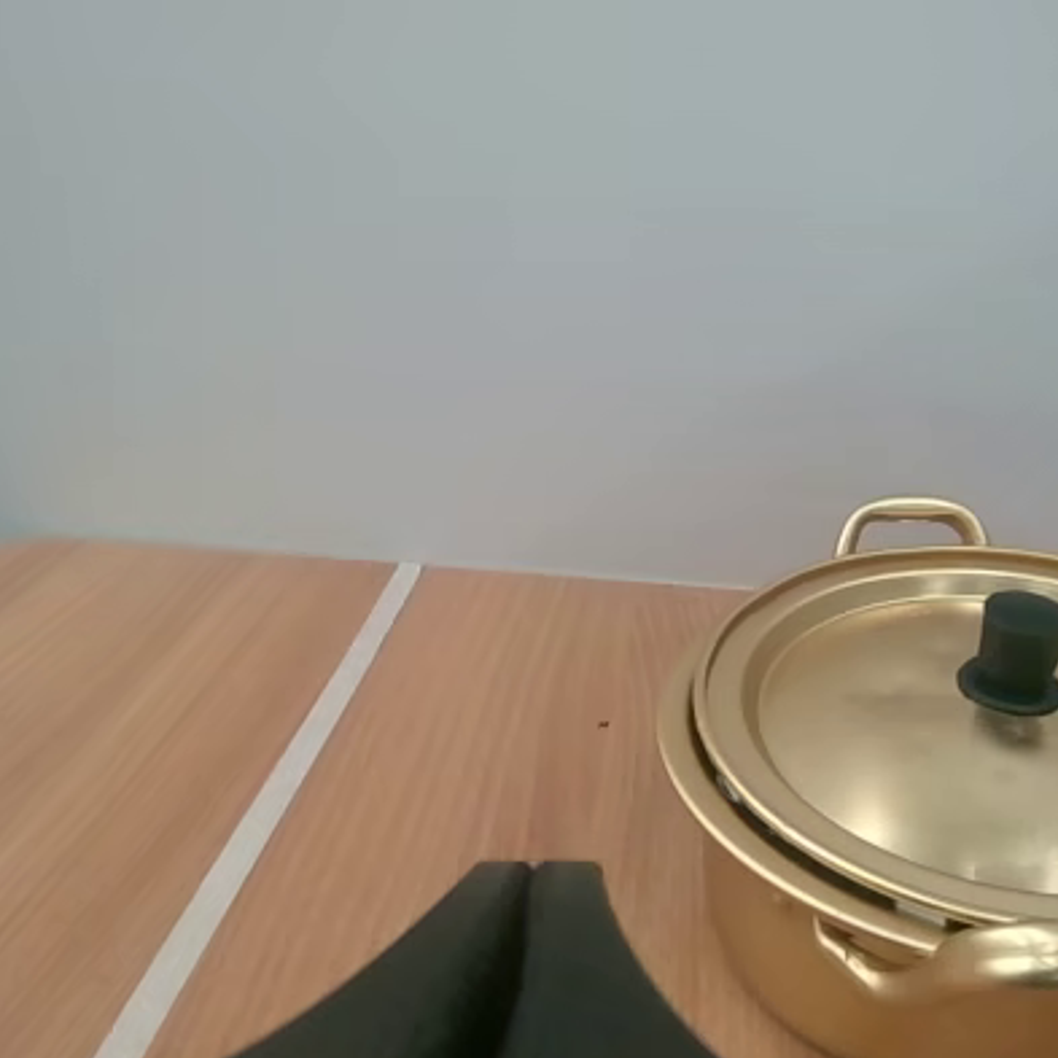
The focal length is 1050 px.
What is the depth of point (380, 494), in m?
0.482
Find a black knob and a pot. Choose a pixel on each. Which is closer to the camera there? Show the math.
Black knob: pixel (1010, 679), depth ≈ 26.7 cm
Pot: pixel (957, 967), depth ≈ 19.2 cm
Depths: 19.2 < 26.7
Closer to the camera: pot
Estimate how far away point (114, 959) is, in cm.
28.8
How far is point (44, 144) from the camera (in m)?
0.411
